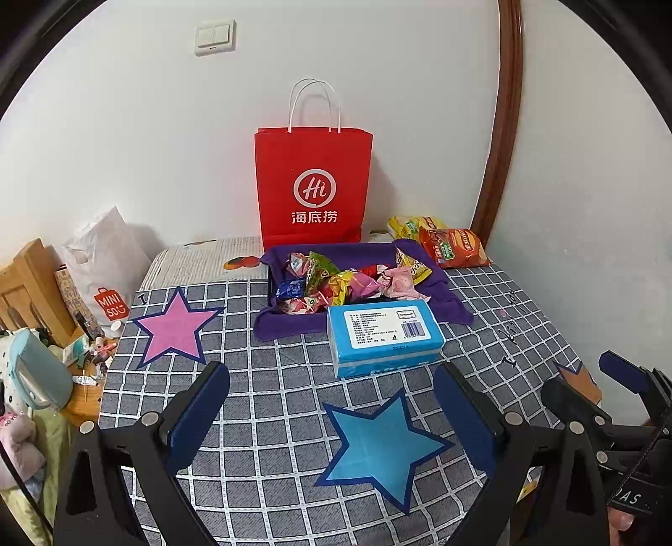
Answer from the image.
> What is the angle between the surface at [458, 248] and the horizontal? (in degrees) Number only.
36
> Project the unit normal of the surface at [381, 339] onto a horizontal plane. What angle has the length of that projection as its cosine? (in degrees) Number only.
84
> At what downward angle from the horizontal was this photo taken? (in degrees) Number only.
36
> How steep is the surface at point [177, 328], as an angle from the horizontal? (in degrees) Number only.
2
